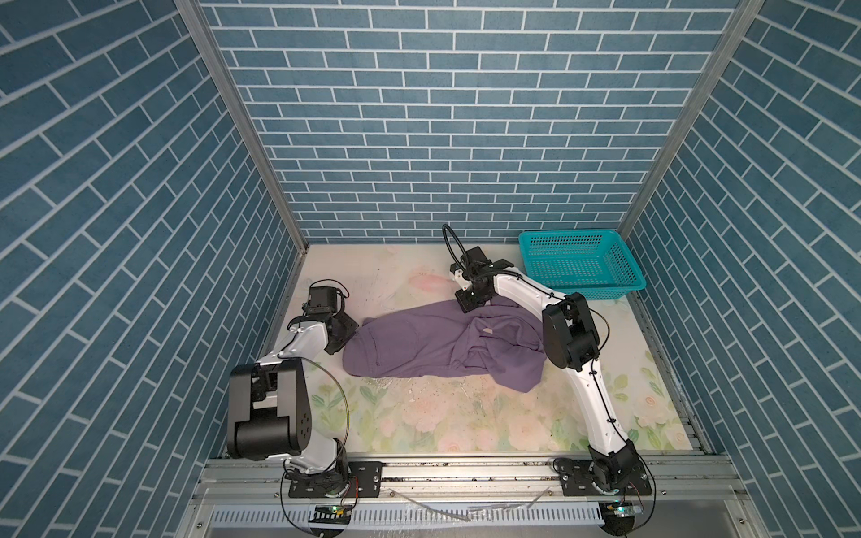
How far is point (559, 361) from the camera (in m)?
0.631
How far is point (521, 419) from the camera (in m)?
0.846
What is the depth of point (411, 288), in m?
1.112
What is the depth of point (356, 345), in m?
0.877
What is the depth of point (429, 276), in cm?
114.7
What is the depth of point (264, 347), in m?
1.020
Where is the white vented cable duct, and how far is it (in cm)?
(272, 518), 71.1 cm
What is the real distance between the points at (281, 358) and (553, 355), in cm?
48.1
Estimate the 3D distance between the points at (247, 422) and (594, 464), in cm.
64.7
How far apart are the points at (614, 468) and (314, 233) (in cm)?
114.6
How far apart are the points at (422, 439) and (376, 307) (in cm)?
42.3
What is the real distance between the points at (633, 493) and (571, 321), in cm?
42.3
